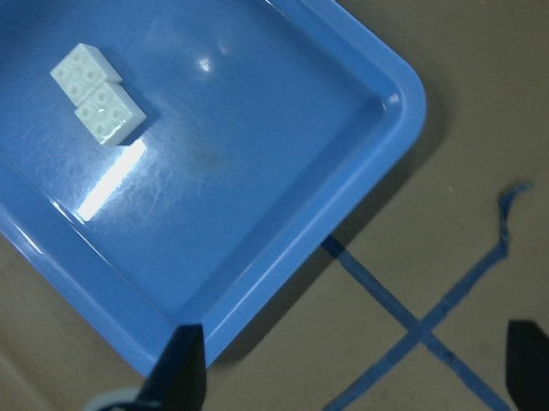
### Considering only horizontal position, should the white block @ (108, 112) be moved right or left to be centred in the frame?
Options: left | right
right

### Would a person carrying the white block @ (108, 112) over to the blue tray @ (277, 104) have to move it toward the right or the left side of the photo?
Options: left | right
right

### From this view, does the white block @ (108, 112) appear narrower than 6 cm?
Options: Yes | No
Yes

